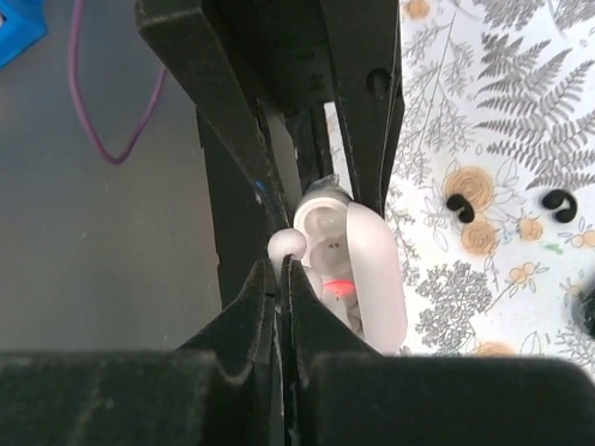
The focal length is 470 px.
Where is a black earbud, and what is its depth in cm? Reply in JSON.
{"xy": [554, 198], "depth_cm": 36.9}
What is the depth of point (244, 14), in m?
0.150
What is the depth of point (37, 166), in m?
0.584
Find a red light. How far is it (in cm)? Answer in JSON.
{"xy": [338, 287], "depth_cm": 17.7}
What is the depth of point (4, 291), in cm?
58.8
